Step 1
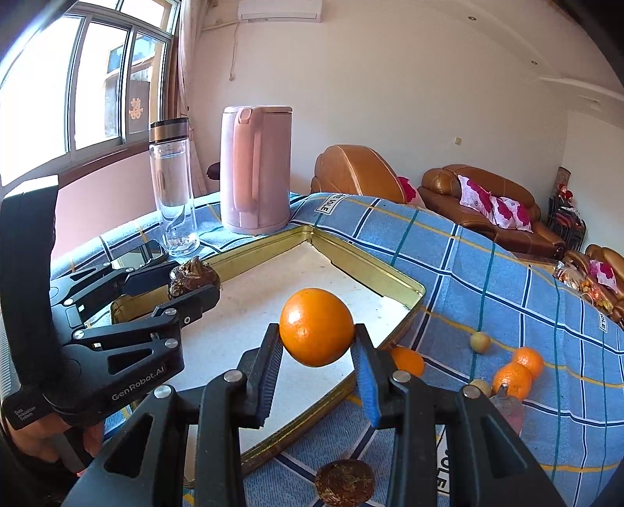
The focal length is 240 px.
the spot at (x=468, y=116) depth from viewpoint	1.91 m
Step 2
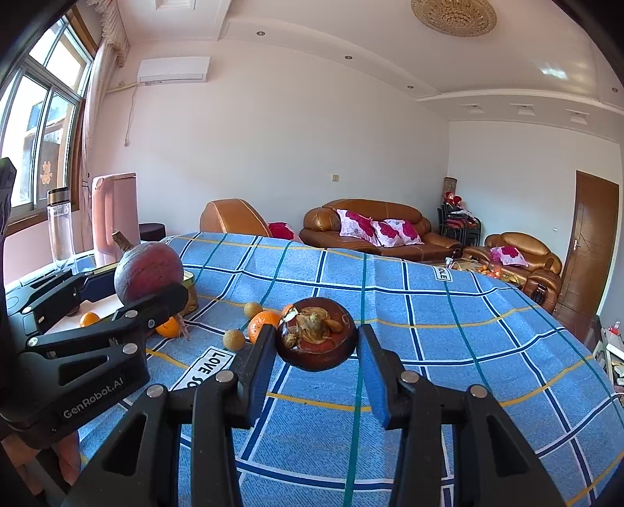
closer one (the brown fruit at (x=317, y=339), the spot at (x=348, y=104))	The brown fruit at (x=317, y=339)
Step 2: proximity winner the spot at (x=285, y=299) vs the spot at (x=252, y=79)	The spot at (x=285, y=299)
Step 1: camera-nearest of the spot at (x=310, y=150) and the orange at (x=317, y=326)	The orange at (x=317, y=326)
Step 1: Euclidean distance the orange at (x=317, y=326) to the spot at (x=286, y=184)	0.36 m
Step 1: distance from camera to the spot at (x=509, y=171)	2.22 m
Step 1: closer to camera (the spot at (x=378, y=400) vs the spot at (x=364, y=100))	The spot at (x=378, y=400)
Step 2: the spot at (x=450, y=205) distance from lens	3.39 m
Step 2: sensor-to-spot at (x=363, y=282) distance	0.40 m
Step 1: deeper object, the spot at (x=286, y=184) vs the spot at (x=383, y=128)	The spot at (x=383, y=128)
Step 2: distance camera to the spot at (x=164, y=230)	1.82 m
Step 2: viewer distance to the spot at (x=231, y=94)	1.97 m
